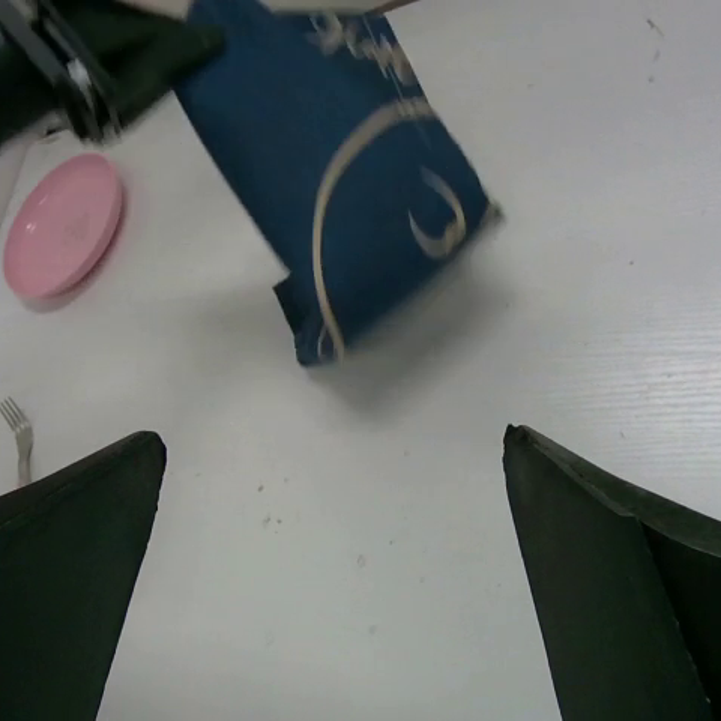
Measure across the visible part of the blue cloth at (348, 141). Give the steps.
Real span ~ 12.5 cm
Edge pixels: (237, 193), (428, 105)
Span in pixels = sqrt((428 - 237)**2 + (193 - 105)**2) = 210 px
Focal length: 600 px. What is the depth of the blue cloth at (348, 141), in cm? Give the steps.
Depth = focal length * real span / span in pixels = 600 * 12.5 / 210 = 35.7 cm
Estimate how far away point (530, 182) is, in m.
0.459
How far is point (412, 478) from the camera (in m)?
0.425
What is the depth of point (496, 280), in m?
0.445
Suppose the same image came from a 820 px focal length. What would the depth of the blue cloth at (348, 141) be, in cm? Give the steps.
Depth = focal length * real span / span in pixels = 820 * 12.5 / 210 = 48.8 cm
